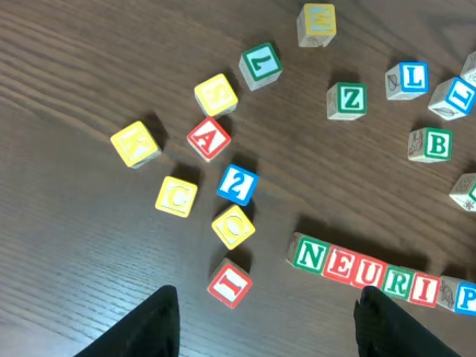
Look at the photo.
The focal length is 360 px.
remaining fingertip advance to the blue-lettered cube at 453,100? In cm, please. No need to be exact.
29 centimeters
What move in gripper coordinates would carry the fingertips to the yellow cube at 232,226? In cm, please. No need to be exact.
left by 3 centimeters, down by 10 centimeters, forward by 20 centimeters
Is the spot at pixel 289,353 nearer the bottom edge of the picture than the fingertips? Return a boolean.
true
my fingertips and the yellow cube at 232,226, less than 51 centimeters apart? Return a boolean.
true
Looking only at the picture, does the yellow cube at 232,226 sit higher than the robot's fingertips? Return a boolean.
true
